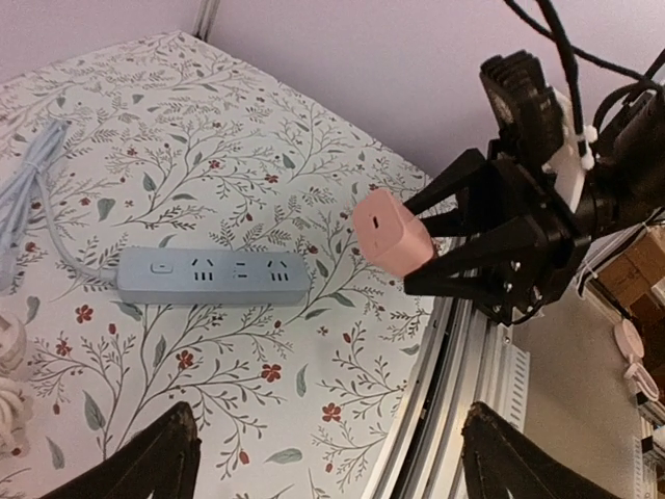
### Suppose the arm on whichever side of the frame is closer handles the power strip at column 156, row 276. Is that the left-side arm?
yes

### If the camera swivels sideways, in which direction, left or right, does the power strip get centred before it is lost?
left

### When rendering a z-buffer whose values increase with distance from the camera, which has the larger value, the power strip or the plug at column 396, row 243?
the power strip

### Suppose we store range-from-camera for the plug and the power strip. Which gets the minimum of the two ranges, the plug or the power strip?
the plug

